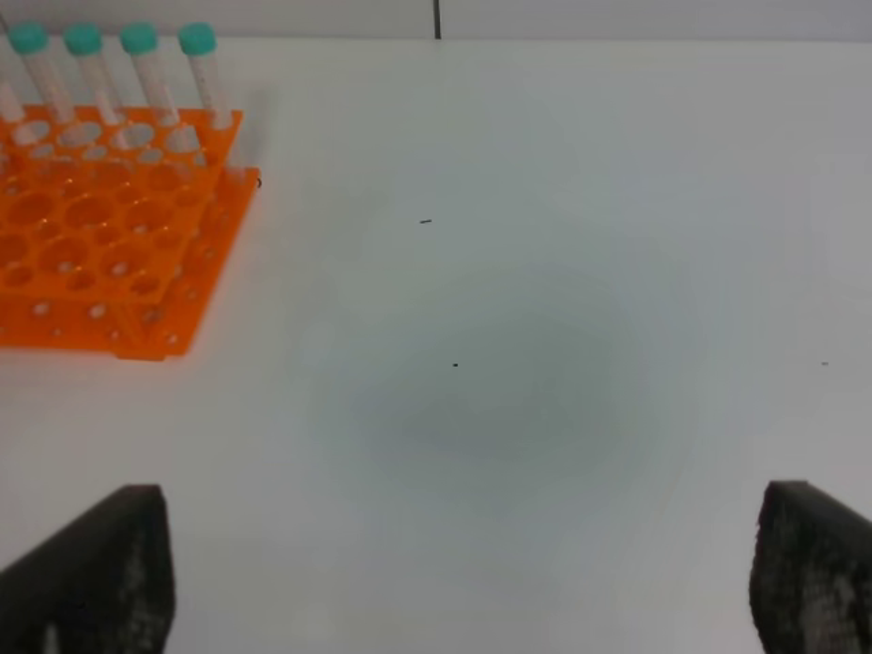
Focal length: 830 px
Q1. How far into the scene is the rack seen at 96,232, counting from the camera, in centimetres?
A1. 47.0 centimetres

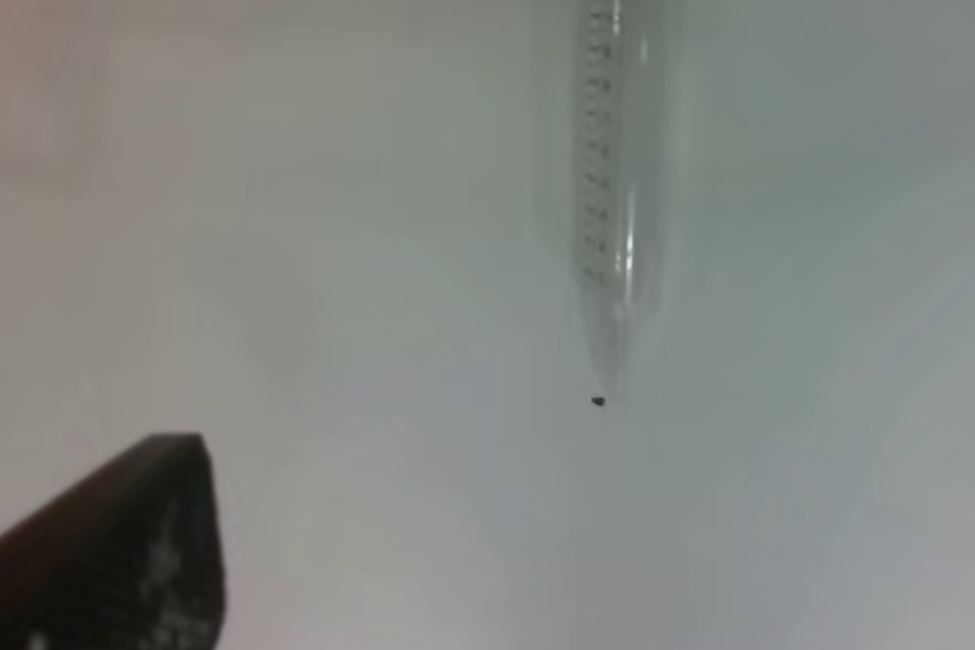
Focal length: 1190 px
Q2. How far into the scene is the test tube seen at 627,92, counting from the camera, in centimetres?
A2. 24.0 centimetres

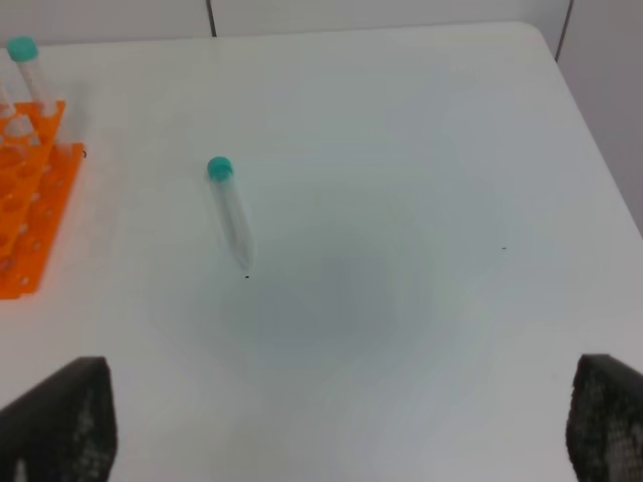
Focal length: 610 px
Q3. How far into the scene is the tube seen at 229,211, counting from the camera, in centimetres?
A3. 51.1 centimetres

